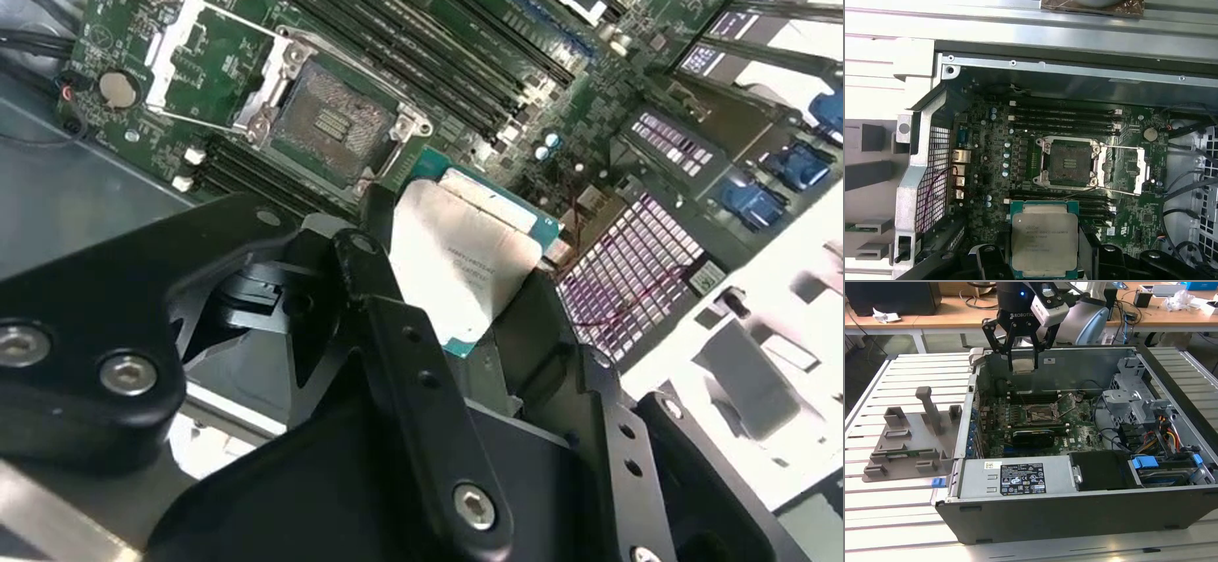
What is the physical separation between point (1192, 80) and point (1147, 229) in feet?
0.779

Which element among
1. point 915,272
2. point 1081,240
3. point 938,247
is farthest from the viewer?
point 938,247

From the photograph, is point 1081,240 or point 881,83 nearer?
point 1081,240

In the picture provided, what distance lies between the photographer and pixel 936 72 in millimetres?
185

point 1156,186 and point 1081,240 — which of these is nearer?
point 1081,240

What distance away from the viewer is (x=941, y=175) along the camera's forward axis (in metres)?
0.277

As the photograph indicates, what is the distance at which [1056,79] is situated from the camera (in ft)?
0.735

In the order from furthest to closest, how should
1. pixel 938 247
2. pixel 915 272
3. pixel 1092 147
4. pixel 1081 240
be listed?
pixel 1092 147
pixel 938 247
pixel 1081 240
pixel 915 272

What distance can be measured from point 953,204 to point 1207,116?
39.5cm

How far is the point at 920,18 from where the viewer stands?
0.353 meters

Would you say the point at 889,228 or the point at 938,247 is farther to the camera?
the point at 889,228

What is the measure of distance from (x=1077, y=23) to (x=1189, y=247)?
0.388 meters

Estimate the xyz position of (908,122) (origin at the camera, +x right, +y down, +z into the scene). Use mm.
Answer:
(-106, -18, 198)

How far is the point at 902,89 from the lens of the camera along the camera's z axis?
0.351 m

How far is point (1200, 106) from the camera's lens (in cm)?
30.7

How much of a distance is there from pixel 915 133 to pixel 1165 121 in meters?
0.330

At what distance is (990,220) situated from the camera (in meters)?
0.335

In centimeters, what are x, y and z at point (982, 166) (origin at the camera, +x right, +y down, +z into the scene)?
(-6.9, 3.4, 33.5)

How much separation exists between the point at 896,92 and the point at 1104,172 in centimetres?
33.2

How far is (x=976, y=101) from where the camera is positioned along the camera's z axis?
336mm

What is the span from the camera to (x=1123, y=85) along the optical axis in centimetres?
24.3

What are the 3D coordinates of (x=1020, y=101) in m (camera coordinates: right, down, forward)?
(-0.014, -0.061, 0.333)

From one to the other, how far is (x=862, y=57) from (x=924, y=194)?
0.275m
